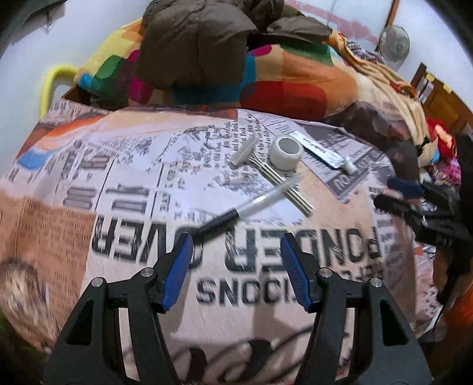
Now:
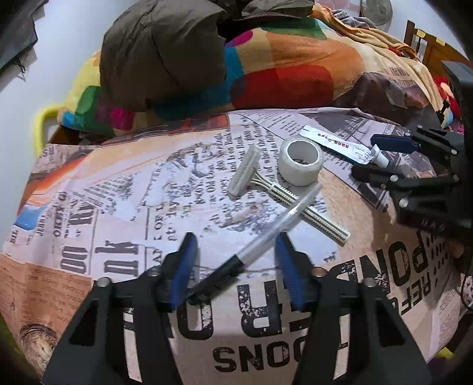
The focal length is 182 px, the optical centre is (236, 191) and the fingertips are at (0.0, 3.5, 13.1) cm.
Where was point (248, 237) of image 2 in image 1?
[239, 195]
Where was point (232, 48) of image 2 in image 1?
[252, 57]
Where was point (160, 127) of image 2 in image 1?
[179, 107]
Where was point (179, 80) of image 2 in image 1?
[204, 74]
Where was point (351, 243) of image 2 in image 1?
[314, 217]
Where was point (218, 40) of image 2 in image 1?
[244, 49]
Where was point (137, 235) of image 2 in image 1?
[149, 182]
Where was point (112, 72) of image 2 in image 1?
[151, 51]
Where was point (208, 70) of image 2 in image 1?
[231, 71]
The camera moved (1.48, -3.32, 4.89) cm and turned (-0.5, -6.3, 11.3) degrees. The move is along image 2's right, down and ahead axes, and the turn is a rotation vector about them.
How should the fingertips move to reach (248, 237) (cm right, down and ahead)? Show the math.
Match in image 1: (239, 195)
Lens distortion: small
Without the rotation = (239, 195) rotated by (0.5, 6.3, -11.3) degrees = (260, 191)
Parallax in y = 191 - 237 = -46 px
Pixels from centre = 191 - 191 = 0 px
Depth = (focal length * move down - pixels from centre * move ahead) / parallax = (182 * (-3.32) - 0 * 4.89) / (-46) = (-604.24 - 0) / (-46) = -604.24 / (-46) = 13.1 cm
Right of the camera = (x - centre x) * depth / focal length = (248 - 236) * 13.1 / 182 = 0.9 cm
Down from the camera = (y - centre y) * depth / focal length = (237 - 191) * 13.1 / 182 = 3.3 cm
From the fingertips = (right, down, depth) - fingertips = (0.9, 3.3, 13.1) - (0.0, 3.5, 13.1) = (0.9, -0.2, 0.0) cm
Between the fingers? yes
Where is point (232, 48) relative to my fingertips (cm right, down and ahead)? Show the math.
Match in image 1: (252, 57)
Lens distortion: too large to triangulate
Depth ~ 21.6 cm
Right of the camera ~ -0.6 cm
Down from the camera ~ -21.8 cm
From the fingertips = (right, down, depth) - fingertips = (-0.6, -21.8, 21.6) - (0.0, 3.5, 13.1) = (-0.6, -25.3, 8.5) cm
Between the fingers? no
